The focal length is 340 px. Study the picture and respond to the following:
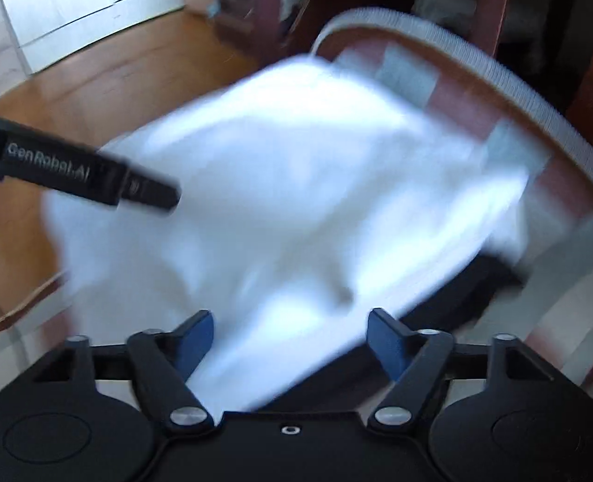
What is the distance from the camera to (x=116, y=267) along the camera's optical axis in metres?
0.195

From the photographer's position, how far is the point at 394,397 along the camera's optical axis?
64mm

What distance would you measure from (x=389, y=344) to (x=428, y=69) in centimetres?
28.2

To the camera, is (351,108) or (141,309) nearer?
(141,309)

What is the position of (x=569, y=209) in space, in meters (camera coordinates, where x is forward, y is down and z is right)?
(0.251, -0.028, 0.255)

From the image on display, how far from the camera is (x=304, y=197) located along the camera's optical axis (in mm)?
215

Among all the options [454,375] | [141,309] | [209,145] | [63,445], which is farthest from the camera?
[209,145]

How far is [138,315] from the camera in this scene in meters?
0.180

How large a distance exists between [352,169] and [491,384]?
184 mm

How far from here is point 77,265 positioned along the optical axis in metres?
0.194

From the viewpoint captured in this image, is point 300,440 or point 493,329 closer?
point 300,440

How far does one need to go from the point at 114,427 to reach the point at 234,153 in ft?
0.697

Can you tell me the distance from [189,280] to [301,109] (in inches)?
6.59

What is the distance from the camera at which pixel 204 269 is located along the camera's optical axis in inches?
7.55

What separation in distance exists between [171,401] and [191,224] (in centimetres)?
15.8

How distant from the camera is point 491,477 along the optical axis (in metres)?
0.038

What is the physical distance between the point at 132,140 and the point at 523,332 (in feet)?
1.394

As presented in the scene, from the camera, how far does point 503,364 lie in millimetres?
70

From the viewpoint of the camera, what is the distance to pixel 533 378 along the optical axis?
0.222ft

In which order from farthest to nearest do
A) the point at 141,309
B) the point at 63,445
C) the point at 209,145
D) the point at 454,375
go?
1. the point at 209,145
2. the point at 141,309
3. the point at 454,375
4. the point at 63,445

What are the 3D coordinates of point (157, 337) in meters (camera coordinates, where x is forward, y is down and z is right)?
(0.093, 0.028, -0.040)

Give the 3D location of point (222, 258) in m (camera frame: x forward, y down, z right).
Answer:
(0.194, 0.010, -0.041)

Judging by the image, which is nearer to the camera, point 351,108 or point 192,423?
point 192,423
